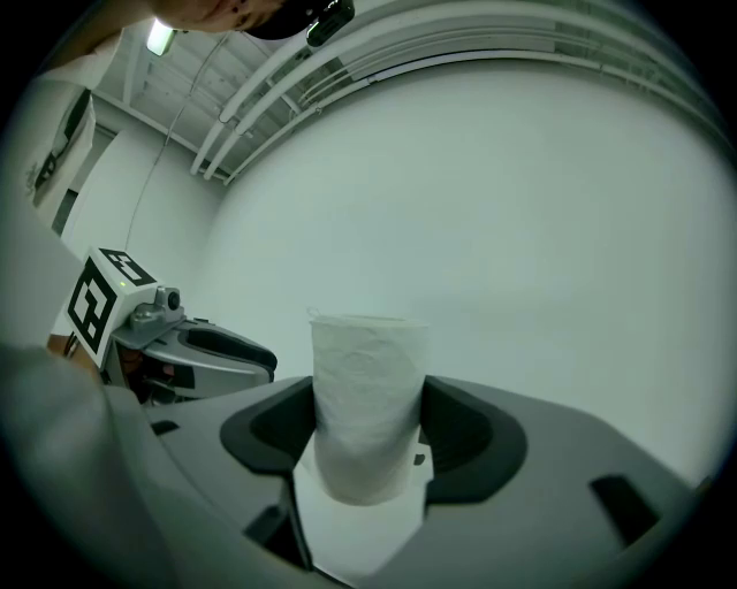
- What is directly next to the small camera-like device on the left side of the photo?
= A white cube with black-and-white square markers
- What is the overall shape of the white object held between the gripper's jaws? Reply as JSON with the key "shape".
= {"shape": "cylinder"}
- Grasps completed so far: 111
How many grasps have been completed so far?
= 111 grasps
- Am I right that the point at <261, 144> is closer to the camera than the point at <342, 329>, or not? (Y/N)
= N
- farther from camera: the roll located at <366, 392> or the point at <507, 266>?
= point at <507, 266>
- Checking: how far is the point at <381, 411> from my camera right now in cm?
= 6.3
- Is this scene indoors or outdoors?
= Indoors
